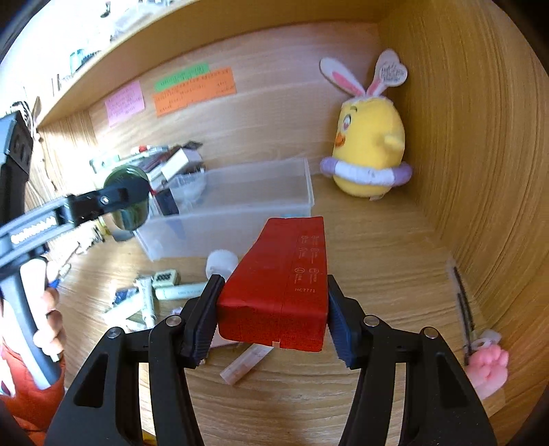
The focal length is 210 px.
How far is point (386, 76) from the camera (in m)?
0.244
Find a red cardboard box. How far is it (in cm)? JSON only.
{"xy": [273, 299], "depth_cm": 9.2}
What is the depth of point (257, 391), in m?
0.136
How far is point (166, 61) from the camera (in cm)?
32.3
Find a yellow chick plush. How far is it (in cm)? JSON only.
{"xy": [364, 164], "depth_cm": 27.9}
